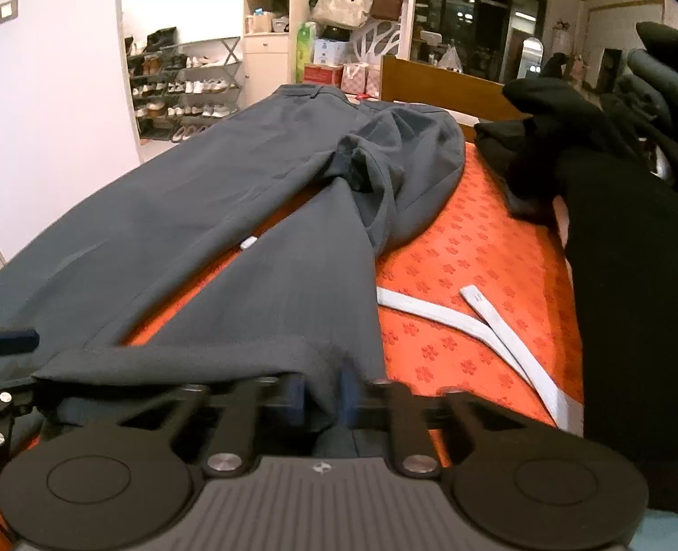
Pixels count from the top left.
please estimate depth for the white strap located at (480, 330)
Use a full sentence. The white strap located at (480, 330) lies at roughly 22.9 centimeters from the camera.
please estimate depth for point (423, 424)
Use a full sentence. Point (423, 424) lies at roughly 7.0 centimeters from the camera.
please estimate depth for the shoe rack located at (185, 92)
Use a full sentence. The shoe rack located at (185, 92) lies at roughly 235.0 centimeters from the camera.
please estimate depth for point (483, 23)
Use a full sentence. Point (483, 23) lies at roughly 325.7 centimeters from the camera.
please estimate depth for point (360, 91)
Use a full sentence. Point (360, 91) lies at roughly 211.3 centimeters from the camera.
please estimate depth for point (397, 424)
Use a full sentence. Point (397, 424) lies at roughly 7.0 centimeters from the camera.
